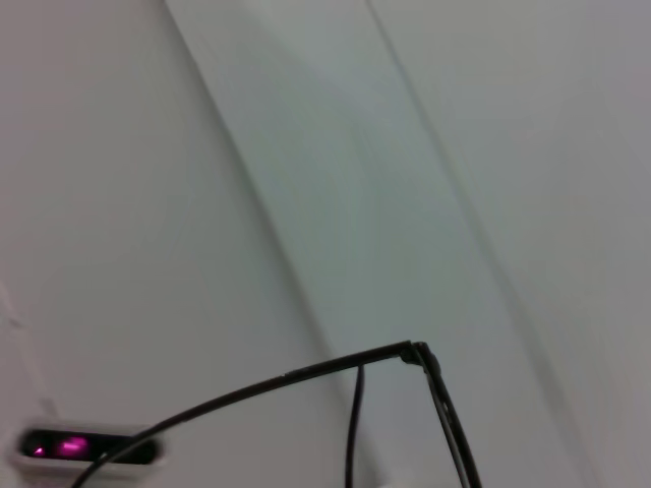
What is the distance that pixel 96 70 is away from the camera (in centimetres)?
74.2

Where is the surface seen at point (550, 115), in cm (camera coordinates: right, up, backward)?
(17.4, 10.4, -49.3)

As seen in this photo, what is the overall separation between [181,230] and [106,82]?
0.652ft

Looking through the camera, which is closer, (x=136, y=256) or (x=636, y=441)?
(x=636, y=441)

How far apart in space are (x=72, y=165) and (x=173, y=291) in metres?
0.197

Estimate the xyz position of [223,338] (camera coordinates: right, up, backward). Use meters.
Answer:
(-0.145, -0.123, -0.821)

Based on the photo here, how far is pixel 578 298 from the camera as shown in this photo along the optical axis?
1.705 ft

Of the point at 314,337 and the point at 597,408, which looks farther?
the point at 314,337

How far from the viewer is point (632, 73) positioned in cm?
45.3

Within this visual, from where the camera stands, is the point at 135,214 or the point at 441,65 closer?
the point at 441,65

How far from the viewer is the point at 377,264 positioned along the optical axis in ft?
2.344

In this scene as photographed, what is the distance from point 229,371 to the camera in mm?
824

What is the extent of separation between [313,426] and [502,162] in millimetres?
516

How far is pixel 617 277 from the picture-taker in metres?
0.497

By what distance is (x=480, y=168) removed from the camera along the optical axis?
54.7cm

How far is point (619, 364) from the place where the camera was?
1.682ft

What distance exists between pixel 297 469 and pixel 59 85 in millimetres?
584

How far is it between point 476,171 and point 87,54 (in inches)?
19.09

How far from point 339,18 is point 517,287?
1.041 feet

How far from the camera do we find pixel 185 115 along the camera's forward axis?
0.773 m

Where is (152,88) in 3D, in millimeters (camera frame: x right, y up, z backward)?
(-223, 194, -767)
